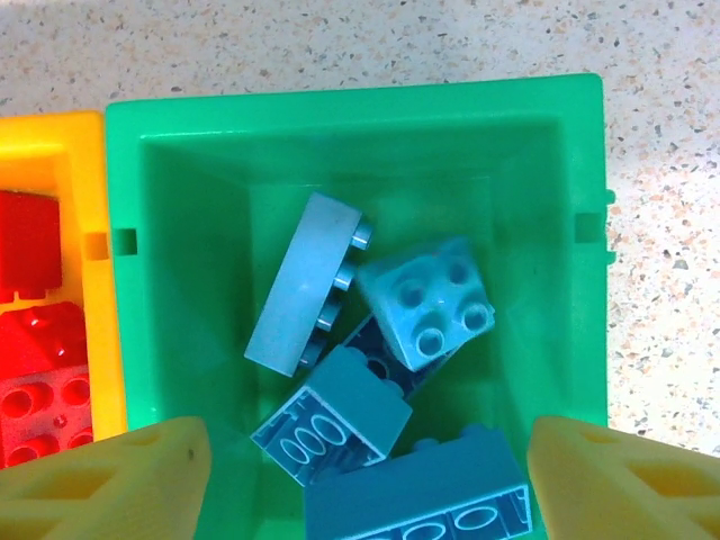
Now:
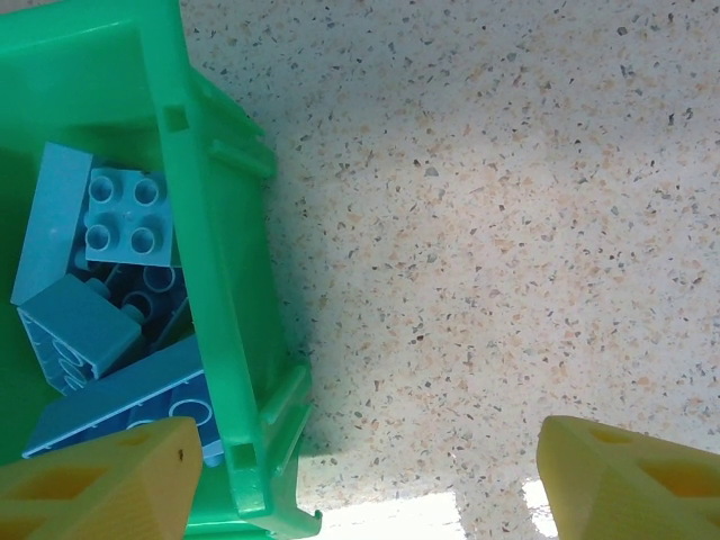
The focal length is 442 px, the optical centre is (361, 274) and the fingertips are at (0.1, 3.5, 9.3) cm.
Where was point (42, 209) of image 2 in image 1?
[295, 262]
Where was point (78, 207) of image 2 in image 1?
[337, 264]
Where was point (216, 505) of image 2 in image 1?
out of view
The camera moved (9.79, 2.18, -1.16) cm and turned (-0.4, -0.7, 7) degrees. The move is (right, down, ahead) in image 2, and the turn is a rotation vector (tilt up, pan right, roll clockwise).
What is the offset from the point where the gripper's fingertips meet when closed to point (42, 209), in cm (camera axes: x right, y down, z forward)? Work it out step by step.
Match in image 1: (295, 262)
Lens distortion: small
With the camera's turn undone = (295, 262) rotated by (0.4, 0.7, -7) degrees = (299, 267)
Parallax in x = 299 - 42 = 257 px
Pixels from centre = 299 - 361 = -62 px
Depth = (focal length × move right - pixels from centre × move ahead) / parallax = (442 × 9.79 - (-62) × (-1.16)) / 257 = (4327.18 - 71.92) / 257 = 4255.26 / 257 = 16.6 cm
Right of the camera ≈ -12.2 cm
Down from the camera ≈ -2.5 cm
Offset = (right, down, depth) - fingertips = (-12.2, -2.5, 16.6) - (0.1, 3.5, 9.3) = (-12.3, -6.0, 7.3) cm
Would closing now pinch that exact spot? no
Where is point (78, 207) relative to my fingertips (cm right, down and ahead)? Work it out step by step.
Match in image 1: (337, 264)
Lens distortion: small
With the camera's turn undone = (337, 264) rotated by (0.4, 0.7, -7) degrees = (341, 264)
Parallax in x = 341 - 78 = 263 px
Pixels from centre = 341 - 361 = -20 px
Depth = (focal length × move right - pixels from centre × move ahead) / parallax = (442 × 9.79 - (-20) × (-1.16)) / 263 = (4327.18 - 23.2) / 263 = 4303.98 / 263 = 16.4 cm
Right of the camera ≈ -10.7 cm
Down from the camera ≈ -2.5 cm
Offset = (right, down, depth) - fingertips = (-10.7, -2.5, 16.4) - (0.1, 3.5, 9.3) = (-10.8, -6.0, 7.1) cm
Would closing now pinch that exact spot? no
